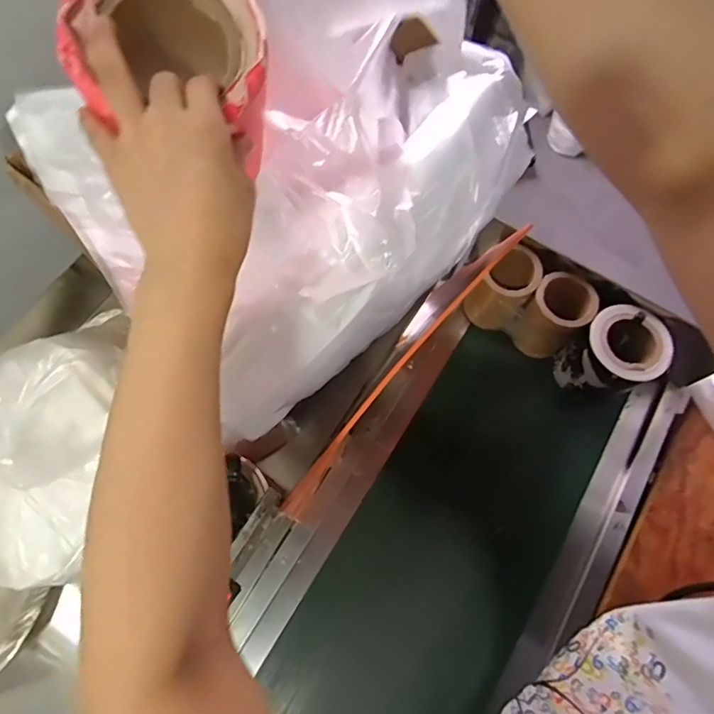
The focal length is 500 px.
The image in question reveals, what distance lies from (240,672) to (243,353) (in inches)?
8.87

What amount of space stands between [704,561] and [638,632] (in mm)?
664

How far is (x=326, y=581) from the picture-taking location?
2.799ft

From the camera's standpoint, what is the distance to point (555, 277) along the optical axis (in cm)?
80.5

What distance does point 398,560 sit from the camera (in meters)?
0.881

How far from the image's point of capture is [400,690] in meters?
0.804

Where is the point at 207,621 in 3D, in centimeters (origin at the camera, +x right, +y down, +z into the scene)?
(-7.4, 13.1, 24.7)

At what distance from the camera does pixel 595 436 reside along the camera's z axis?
88.2 cm

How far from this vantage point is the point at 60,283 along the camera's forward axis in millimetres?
704

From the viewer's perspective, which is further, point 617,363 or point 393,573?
point 393,573

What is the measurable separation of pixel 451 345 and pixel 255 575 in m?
0.543

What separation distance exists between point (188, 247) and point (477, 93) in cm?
37.7

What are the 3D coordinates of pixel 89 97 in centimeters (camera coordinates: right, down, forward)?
(-16.0, -15.5, 29.7)

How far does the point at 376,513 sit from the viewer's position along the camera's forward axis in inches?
35.14

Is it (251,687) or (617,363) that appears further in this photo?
(617,363)

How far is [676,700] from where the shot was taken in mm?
245

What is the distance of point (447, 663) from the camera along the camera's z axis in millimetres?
825

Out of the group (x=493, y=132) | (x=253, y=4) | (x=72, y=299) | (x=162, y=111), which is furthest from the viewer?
(x=72, y=299)

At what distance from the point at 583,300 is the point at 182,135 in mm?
705

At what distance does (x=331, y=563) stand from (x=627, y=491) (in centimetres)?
50.3

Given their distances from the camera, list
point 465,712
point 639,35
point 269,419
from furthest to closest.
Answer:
point 465,712
point 269,419
point 639,35

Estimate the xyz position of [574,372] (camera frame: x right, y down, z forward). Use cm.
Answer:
(35.7, 2.5, 81.5)

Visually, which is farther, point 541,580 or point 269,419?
point 541,580
